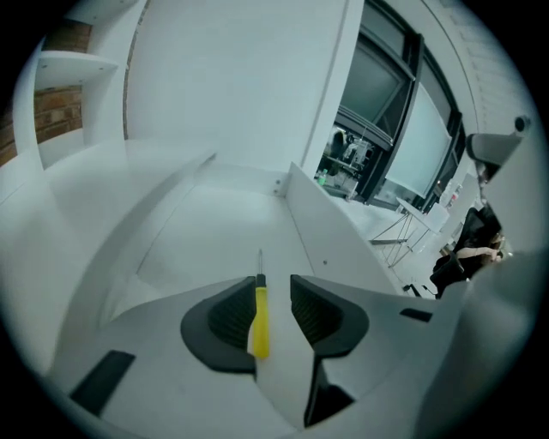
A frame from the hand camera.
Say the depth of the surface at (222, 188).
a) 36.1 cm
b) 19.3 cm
a)

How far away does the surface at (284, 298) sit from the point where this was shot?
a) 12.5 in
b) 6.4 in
b)

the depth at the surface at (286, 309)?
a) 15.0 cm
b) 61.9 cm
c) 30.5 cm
a)

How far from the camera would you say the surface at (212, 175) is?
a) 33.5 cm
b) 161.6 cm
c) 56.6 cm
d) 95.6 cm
a)

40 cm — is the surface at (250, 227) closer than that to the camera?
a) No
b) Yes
b)

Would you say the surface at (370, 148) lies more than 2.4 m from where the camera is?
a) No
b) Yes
a)

